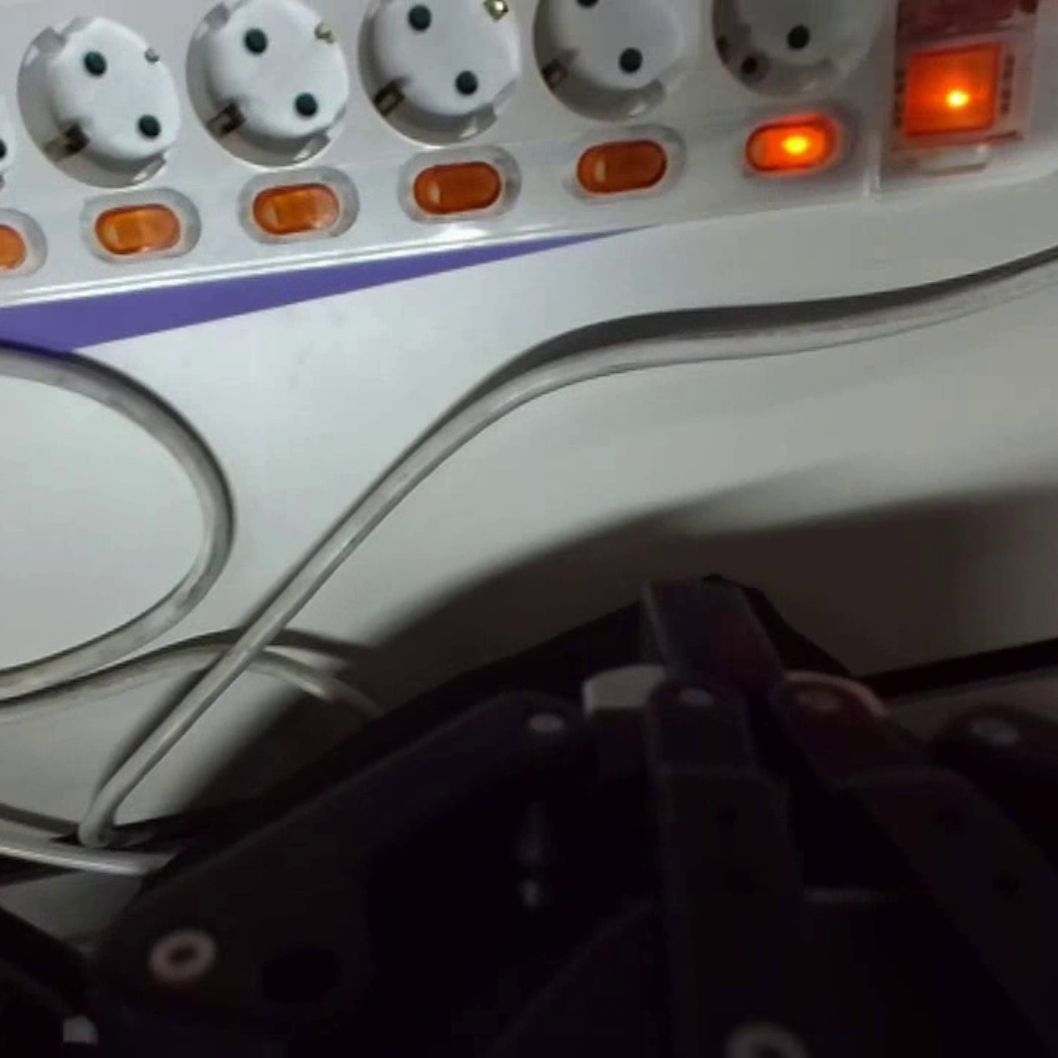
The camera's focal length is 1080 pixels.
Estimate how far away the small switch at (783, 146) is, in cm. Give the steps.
Physical size: about 2.2 cm
Opposite edges: (746, 151), (838, 141)
Size in pixels = sqrt((838 - 746)^2 + (151 - 141)^2) = 93 px
Depth = focal length * physical size / size in pixels = 1080 * 2.2 / 93 = 25.5 cm
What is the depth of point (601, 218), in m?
0.273
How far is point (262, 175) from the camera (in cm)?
26.6
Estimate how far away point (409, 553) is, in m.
0.359
